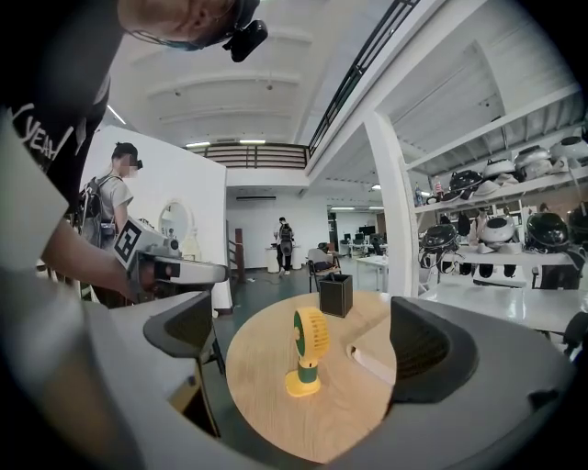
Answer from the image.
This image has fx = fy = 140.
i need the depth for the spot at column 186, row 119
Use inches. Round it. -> 156
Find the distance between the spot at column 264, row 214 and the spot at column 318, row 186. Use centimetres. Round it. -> 192
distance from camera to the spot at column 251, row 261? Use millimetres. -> 4283
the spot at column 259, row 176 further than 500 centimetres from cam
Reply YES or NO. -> NO
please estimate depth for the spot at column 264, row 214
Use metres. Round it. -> 4.45
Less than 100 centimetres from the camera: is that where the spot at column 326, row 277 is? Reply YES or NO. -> YES
